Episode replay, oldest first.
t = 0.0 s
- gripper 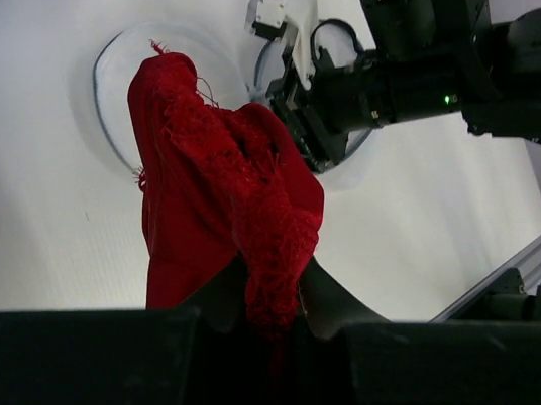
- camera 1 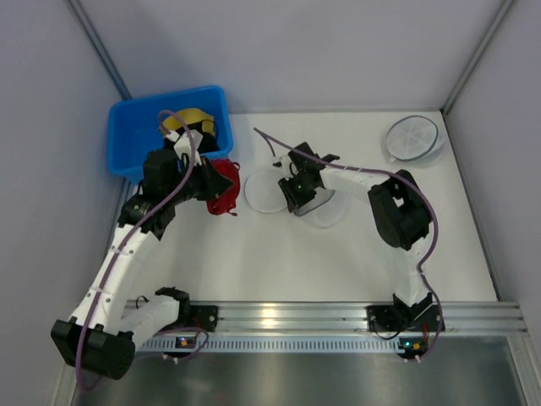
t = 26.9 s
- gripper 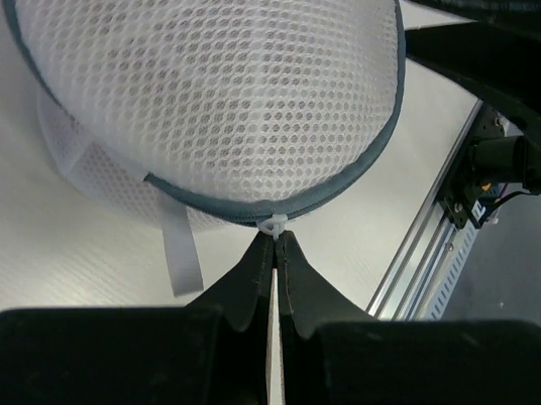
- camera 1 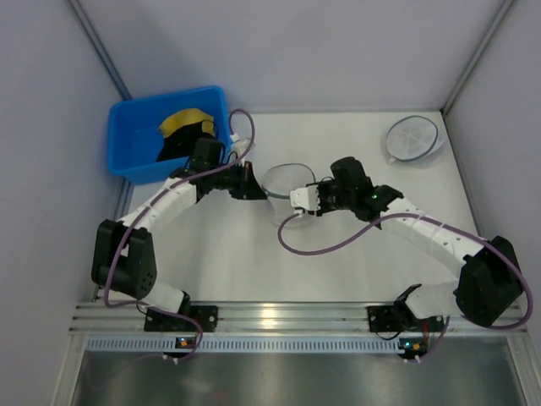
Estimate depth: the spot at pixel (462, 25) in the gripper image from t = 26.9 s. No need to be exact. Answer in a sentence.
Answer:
The spot at pixel (462, 25) in the gripper image from t = 26.9 s lies at roughly 22 centimetres from the camera.
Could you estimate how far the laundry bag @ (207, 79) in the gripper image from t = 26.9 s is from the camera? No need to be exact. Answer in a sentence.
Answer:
The estimated depth of the laundry bag @ (207, 79) in the gripper image from t = 26.9 s from the camera is 13 centimetres.
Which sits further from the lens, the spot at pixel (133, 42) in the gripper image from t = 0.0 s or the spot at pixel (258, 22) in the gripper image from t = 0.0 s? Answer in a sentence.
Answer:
Looking at the spot at pixel (258, 22) in the gripper image from t = 0.0 s and the spot at pixel (133, 42) in the gripper image from t = 0.0 s, the one further back is the spot at pixel (133, 42) in the gripper image from t = 0.0 s.
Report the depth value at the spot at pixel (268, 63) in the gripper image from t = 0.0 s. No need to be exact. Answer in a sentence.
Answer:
From where the picture was taken, the spot at pixel (268, 63) in the gripper image from t = 0.0 s is about 43 centimetres away.
